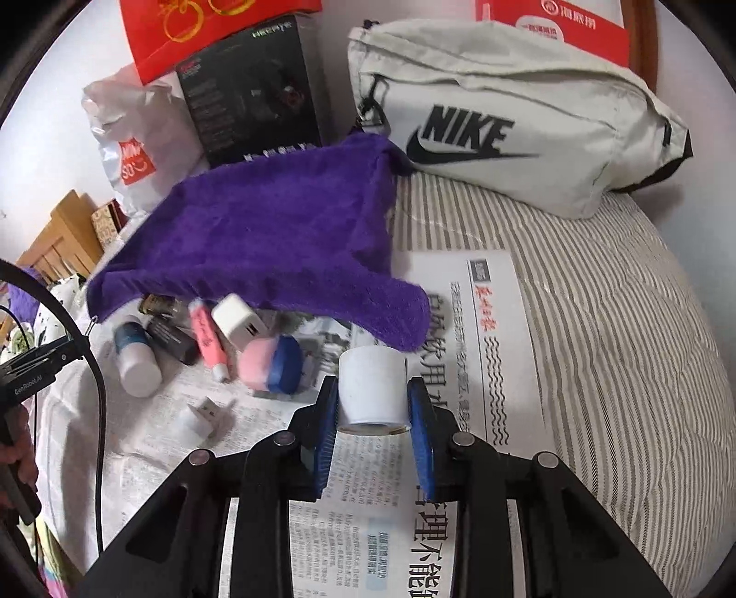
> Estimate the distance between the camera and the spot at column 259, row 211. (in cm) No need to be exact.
About 28 cm
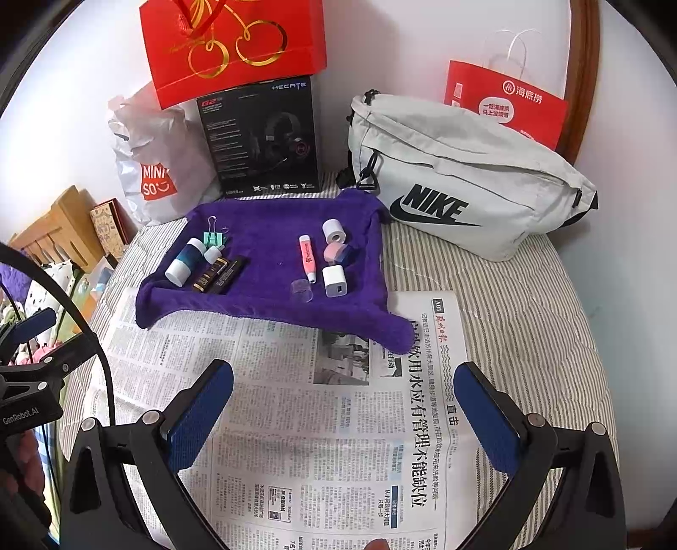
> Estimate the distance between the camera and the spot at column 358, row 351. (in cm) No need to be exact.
About 29 cm
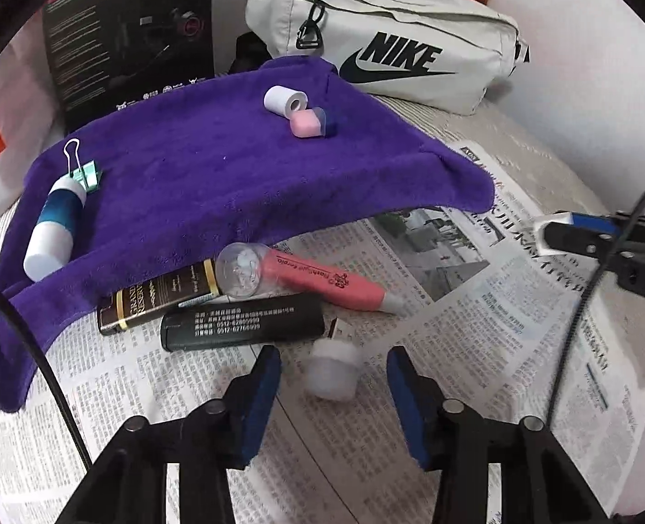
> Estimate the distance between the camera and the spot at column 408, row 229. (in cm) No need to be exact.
About 18 cm
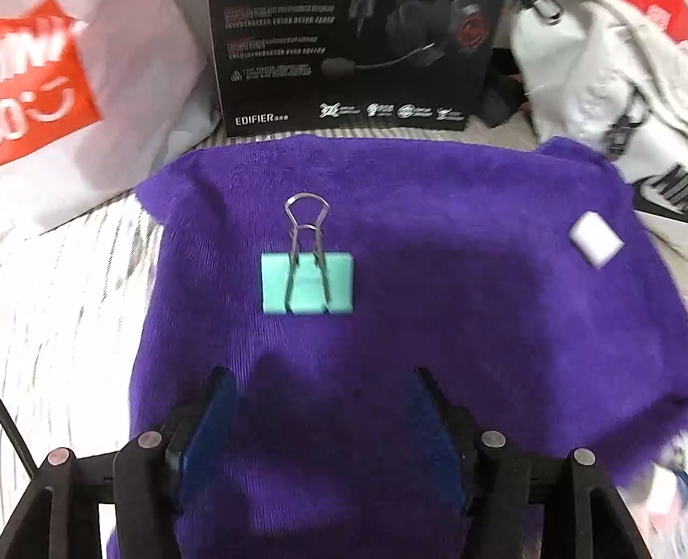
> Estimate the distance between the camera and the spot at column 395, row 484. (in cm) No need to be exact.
About 11 cm
